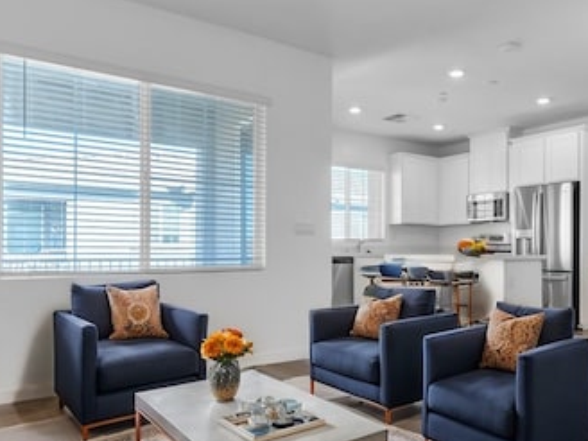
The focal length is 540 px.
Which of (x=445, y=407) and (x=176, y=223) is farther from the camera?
(x=176, y=223)

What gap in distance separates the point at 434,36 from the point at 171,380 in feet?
11.3

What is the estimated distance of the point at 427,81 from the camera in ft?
19.1

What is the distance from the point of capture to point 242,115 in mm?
5016

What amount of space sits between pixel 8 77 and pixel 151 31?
3.45 feet

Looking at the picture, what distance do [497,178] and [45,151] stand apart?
579cm

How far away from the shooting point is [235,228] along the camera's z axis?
195 inches

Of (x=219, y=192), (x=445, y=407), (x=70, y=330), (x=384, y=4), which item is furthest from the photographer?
(x=219, y=192)

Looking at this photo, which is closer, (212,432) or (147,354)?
(212,432)

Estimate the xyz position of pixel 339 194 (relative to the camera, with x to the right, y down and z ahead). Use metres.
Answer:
(0.73, -0.39, 8.23)

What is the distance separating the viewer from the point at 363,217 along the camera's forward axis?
8.42 meters

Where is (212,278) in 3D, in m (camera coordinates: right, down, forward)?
(-0.65, 0.50, 4.75)

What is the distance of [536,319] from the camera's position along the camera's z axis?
2647 mm

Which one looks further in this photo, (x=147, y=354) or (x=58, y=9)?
(x=58, y=9)

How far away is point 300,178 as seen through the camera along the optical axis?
519 centimetres

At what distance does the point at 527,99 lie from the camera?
6285mm

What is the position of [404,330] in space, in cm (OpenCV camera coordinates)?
(69, 68, 324)

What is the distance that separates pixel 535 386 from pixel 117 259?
3.34 meters

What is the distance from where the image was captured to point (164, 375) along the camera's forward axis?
135 inches

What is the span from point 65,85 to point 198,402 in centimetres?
277

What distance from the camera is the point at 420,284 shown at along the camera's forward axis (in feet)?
21.2

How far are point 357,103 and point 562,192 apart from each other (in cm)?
287

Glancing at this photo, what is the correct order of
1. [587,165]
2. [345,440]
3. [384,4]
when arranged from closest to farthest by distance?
[345,440] < [384,4] < [587,165]
